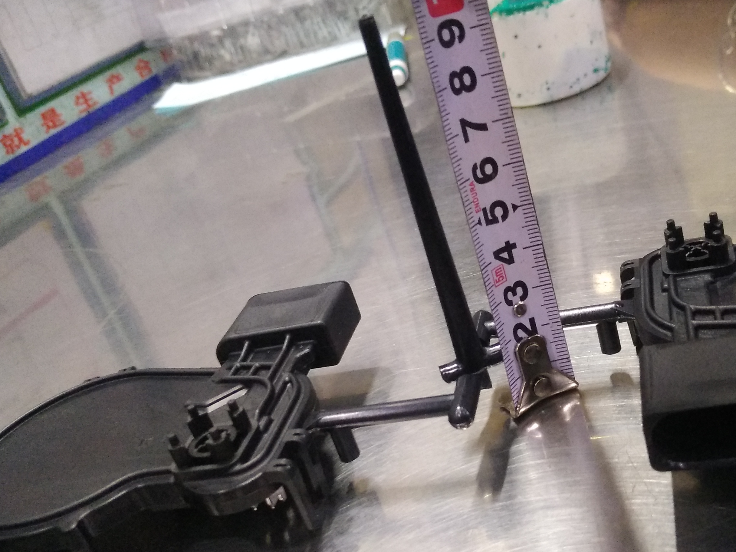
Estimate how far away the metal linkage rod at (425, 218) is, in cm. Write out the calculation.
Edge pixels: (371, 17), (460, 375)
Actual size ≈ 8.5 cm
Size in pixels = √((460 − 371)² + (375 − 17)²) = 369 px
Focal length ≈ 840 px
Distance from the camera = focal length × actual size ÷ size in pixels = 840 × 8.5 ÷ 369 = 19.3 cm
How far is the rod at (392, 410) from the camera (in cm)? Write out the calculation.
Edge pixels: (315, 422), (451, 404)
Actual size ≈ 3.3 cm
Size in pixels = √((451 − 315)² + (422 − 404)²) = 137 px
Distance from the camera = focal length × actual size ÷ size in pixels = 840 × 3.3 ÷ 137 = 20.2 cm
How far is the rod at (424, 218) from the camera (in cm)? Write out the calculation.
Edge pixels: (371, 16), (460, 375)
Actual size ≈ 8.5 cm
Size in pixels = √((460 − 371)² + (375 − 16)²) = 370 px
Distance from the camera = focal length × actual size ÷ size in pixels = 840 × 8.5 ÷ 370 = 19.3 cm
